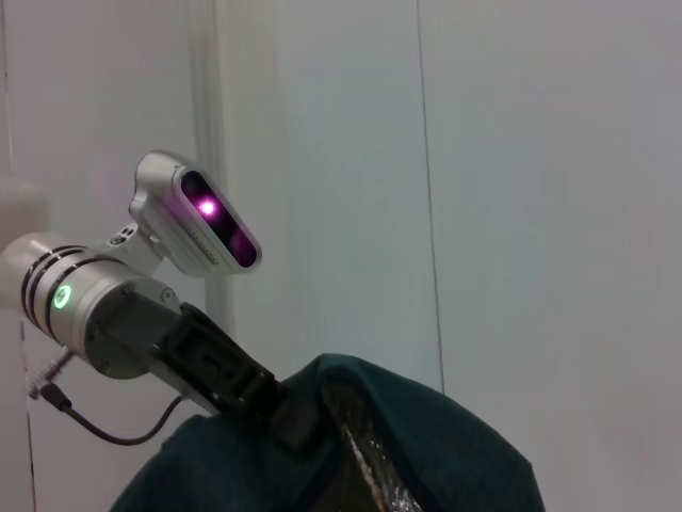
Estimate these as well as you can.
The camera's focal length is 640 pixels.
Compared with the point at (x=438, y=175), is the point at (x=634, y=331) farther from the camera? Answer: Nope.
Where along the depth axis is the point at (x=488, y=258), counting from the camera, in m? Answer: 0.603
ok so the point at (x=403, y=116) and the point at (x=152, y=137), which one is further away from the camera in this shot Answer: point at (x=152, y=137)
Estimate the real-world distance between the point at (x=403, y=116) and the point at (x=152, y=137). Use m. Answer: 0.843
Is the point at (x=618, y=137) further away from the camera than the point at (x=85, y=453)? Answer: Nope.
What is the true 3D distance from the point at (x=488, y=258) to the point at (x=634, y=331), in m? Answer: 0.160
